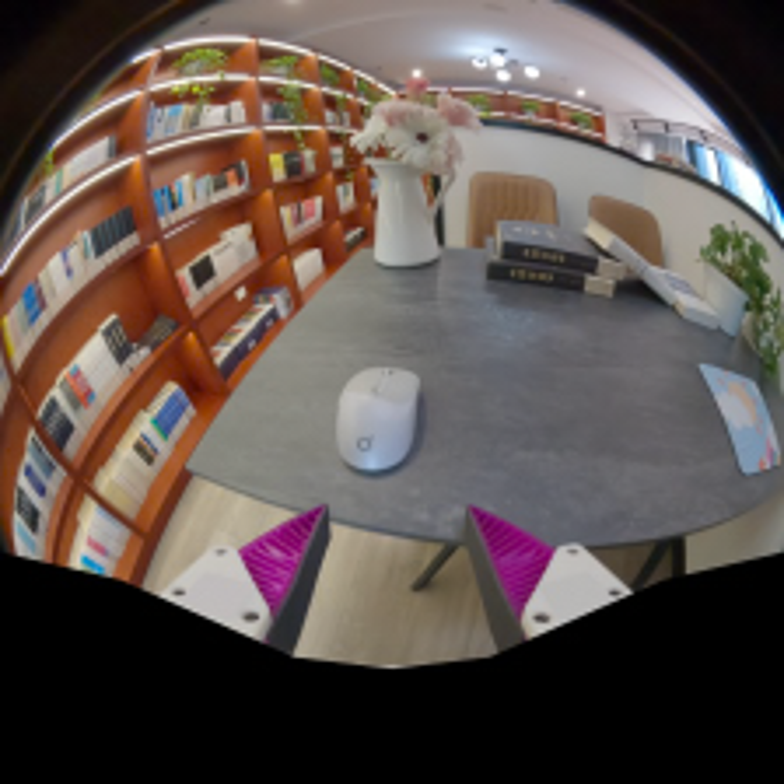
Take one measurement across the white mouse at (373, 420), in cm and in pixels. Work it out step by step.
Physical size ≈ 6.1 cm
Endpoints: (337, 420), (414, 420)
Size in pixels = 414 - 337 = 77 px
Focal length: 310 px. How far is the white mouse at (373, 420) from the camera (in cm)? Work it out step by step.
Depth = focal length × physical size / size in pixels = 310 × 6.1 / 77 = 24.6 cm
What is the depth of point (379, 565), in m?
0.860
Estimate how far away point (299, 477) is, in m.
0.238
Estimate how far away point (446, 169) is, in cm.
38.1
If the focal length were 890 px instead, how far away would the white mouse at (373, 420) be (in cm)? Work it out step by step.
Depth = focal length × physical size / size in pixels = 890 × 6.1 / 77 = 70.5 cm
